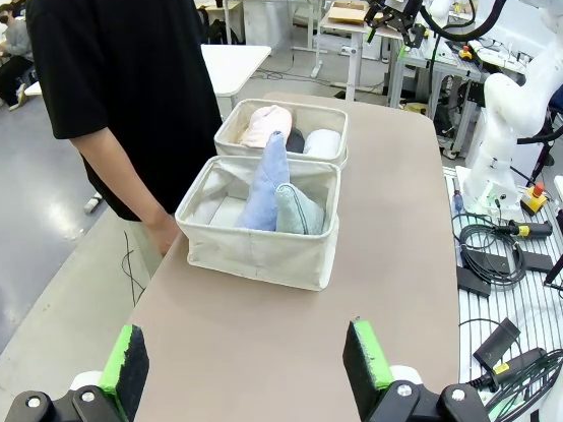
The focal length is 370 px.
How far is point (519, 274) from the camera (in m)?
0.775
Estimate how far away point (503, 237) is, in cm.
88.4
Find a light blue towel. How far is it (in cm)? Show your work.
Position in the image: (302, 216)
Opposite edges: (300, 190), (300, 233)
Apparent size = 233 − 190 = 43 px
Actual size ≈ 7.0 cm
Depth = focal length × actual size ÷ apparent size = 370 × 7.0 ÷ 43 = 60.2 cm
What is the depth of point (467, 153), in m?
2.209
